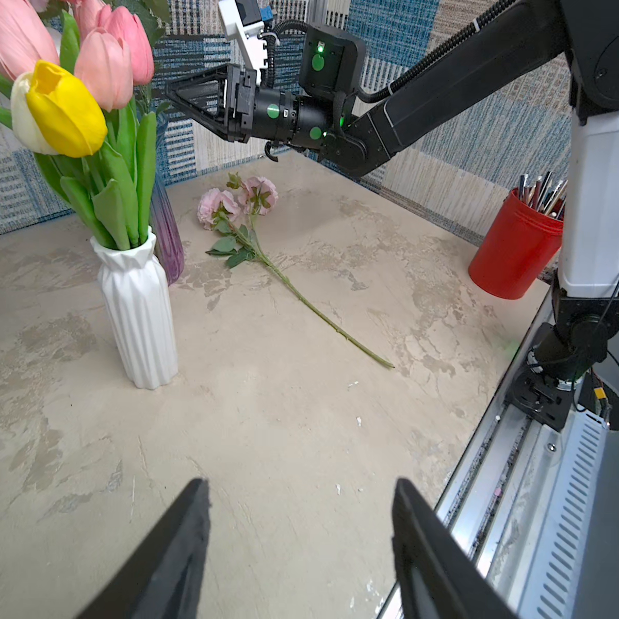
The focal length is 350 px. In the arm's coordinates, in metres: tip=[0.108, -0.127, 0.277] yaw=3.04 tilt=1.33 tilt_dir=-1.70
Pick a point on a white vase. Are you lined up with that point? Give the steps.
White vase: at (132, 274)
Going straight down, the gripper lands: below the image
Offset right in the image ≈ -0.141 m
Offset up in the image ≈ 0.209 m
Image right, in the arm's axes = (cos(yaw), sin(yaw)) = (cos(3.04), sin(3.04)) = (-0.995, 0.101)
Image up, in the arm's axes = (-sin(yaw), cos(yaw)) = (-0.101, -0.995)
Move = offset right × image right + offset up × image up = -0.141 × (-0.995, 0.101) + 0.209 × (-0.101, -0.995) = (0.119, -0.222) m
Target = tip + move = (0.108, -0.127) + (0.119, -0.222) = (0.227, -0.349) m
Length of the move = √(0.119² + (-0.222)²) = 0.252 m
Lined up (within 0.02 m)? 0.252 ≥ 0.02, so no
